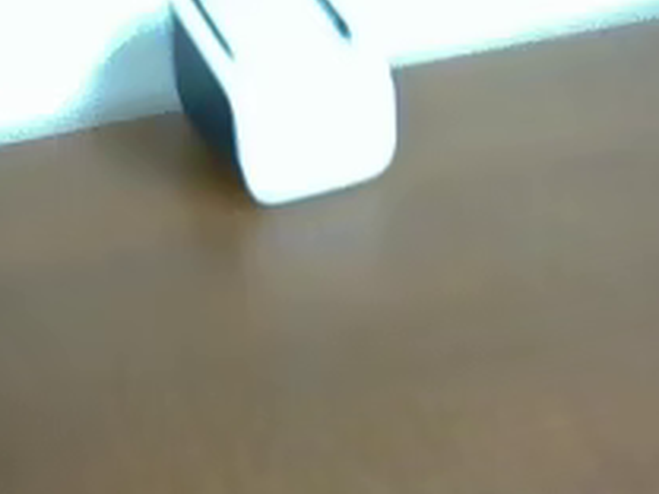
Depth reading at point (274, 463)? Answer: 39.2 cm.
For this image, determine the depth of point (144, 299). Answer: 48.0 cm.
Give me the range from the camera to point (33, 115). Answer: 62.9 cm.
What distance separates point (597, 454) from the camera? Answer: 40.6 cm.
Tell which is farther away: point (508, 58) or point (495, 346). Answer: Point (508, 58).
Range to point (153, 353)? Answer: 44.7 cm.
